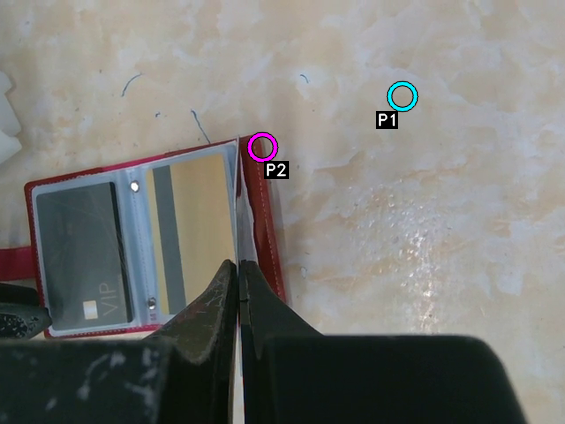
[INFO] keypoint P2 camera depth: 22.1 centimetres.
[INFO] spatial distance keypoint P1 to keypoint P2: 8.1 centimetres.
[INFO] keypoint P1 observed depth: 21.1 centimetres.
